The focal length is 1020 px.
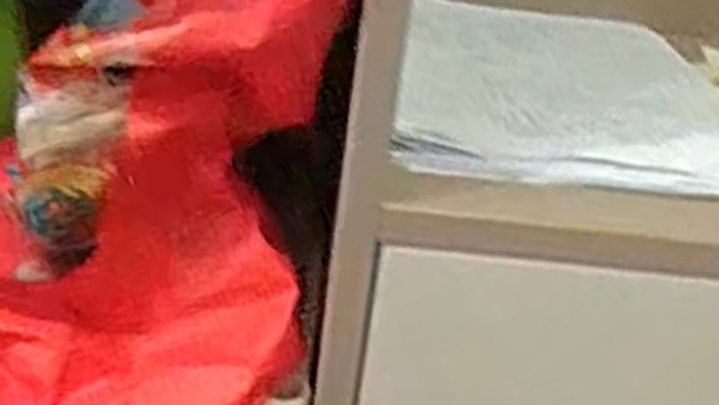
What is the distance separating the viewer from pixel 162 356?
493 millimetres

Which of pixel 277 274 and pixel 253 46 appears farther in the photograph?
pixel 277 274

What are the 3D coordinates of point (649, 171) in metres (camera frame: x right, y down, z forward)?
(0.142, -0.015, 0.494)

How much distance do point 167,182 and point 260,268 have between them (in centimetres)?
6.8

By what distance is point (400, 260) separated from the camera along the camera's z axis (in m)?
0.460

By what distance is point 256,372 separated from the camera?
47.8 centimetres

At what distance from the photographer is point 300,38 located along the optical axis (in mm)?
427

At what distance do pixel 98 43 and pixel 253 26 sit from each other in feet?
0.223

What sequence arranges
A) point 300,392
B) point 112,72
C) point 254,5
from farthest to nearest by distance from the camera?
point 300,392 > point 112,72 > point 254,5

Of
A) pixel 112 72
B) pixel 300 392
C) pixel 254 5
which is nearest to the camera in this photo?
pixel 254 5

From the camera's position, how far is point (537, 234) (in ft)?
1.525

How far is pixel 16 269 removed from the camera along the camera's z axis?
46.4 cm

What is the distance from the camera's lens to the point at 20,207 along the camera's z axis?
444 mm

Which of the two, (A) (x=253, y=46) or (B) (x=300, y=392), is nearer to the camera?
(A) (x=253, y=46)

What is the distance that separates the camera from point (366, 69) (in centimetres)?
41.9

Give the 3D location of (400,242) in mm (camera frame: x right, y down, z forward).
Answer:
(18, 18, 455)

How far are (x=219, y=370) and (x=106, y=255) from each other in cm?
7.4

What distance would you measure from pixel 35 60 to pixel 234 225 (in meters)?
0.117

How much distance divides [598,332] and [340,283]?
128 millimetres

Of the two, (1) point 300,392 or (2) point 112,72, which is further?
(1) point 300,392

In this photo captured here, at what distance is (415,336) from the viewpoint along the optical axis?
1.594 feet

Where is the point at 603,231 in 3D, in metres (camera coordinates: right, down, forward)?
(0.113, 0.014, 0.468)

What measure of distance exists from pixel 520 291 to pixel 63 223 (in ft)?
0.683
